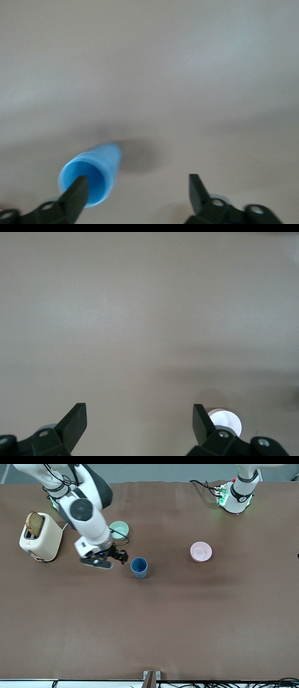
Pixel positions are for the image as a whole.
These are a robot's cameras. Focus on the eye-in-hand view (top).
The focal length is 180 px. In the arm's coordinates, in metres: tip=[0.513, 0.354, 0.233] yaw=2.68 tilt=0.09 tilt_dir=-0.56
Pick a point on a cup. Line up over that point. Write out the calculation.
Cup: at (92, 173)
Where the gripper would land: (154, 128)
Offset right in the picture ~ -0.105 m
Offset up in the picture ~ -0.065 m
Picture right, in the arm's axes = (cos(yaw), sin(yaw)) = (cos(2.68), sin(2.68)) = (-0.895, 0.445)
Picture up, in the arm's axes = (-sin(yaw), cos(yaw)) = (-0.445, -0.895)
Move = offset right * picture right + offset up * picture up = -0.105 * (-0.895, 0.445) + (-0.065) * (-0.445, -0.895) = (0.123, 0.011) m
New position = tip + move = (0.513, 0.354) + (0.123, 0.011) = (0.636, 0.365) m
Length of the move = sqrt(0.123**2 + 0.011**2) = 0.123 m
Already lined up (within 0.02 m)? 0.123 >= 0.02, so no
